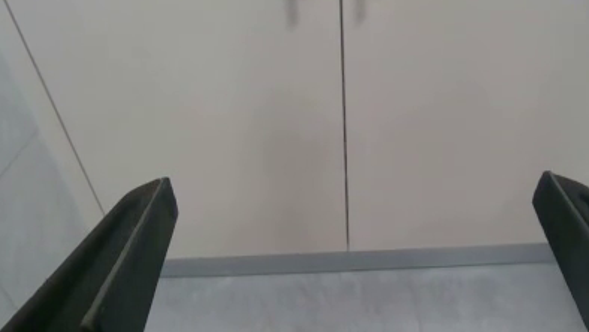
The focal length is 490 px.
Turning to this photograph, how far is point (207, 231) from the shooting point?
78.8 centimetres

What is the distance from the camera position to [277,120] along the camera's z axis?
65.9 centimetres

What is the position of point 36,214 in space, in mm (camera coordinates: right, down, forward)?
(-340, 66, 658)

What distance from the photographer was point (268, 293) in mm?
909

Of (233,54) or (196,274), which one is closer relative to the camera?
(233,54)

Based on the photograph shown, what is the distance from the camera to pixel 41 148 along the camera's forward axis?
0.678 metres

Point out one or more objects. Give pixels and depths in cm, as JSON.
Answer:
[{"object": "cabinet doors", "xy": [219, 90], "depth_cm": 63.5}]

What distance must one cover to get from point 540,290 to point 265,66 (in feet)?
2.092

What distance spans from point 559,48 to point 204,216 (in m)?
0.541

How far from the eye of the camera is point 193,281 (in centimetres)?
94.5

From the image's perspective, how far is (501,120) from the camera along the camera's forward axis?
645 mm

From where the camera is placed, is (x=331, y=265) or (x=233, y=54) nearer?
(x=233, y=54)

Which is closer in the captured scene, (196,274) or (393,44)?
(393,44)

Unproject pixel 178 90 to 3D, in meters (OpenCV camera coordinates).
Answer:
(-0.145, -0.093, 0.637)

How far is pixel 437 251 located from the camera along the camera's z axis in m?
0.882

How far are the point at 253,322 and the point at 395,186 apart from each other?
1.201 feet

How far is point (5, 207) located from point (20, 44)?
19.5 cm

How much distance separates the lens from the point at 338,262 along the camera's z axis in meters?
0.910
